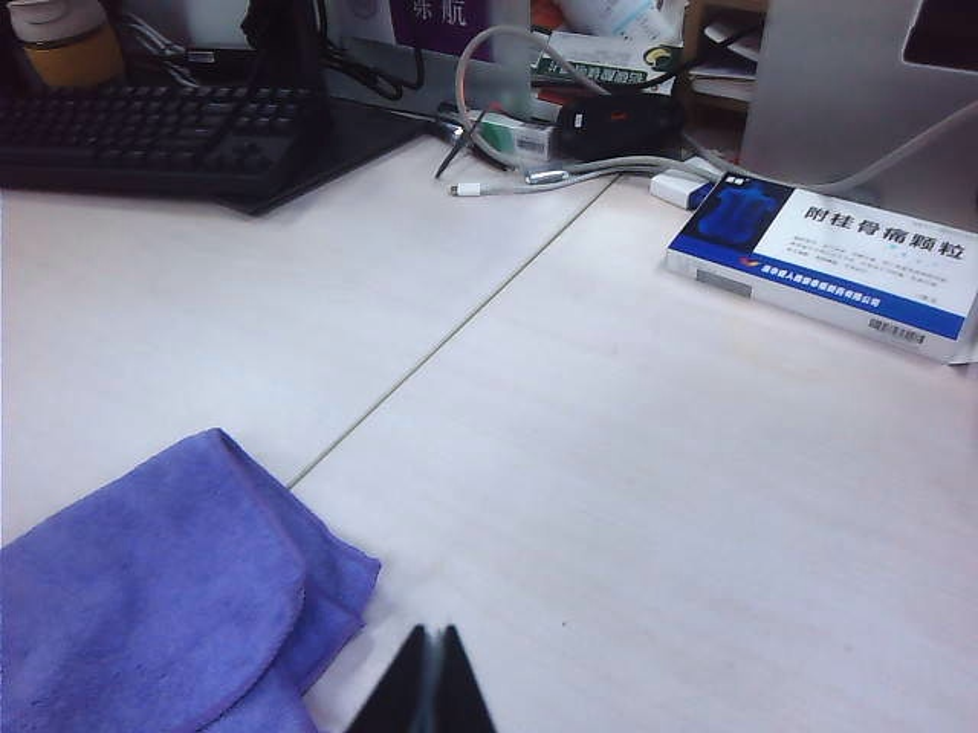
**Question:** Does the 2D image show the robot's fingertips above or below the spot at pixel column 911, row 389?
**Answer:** Below

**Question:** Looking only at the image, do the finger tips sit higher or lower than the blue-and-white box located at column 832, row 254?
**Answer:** Lower

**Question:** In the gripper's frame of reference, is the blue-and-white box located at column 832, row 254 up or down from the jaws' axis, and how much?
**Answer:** Down by 9.8cm

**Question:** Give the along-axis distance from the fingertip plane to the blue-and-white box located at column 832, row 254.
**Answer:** 37.5cm

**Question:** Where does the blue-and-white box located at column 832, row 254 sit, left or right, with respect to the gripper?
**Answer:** Right

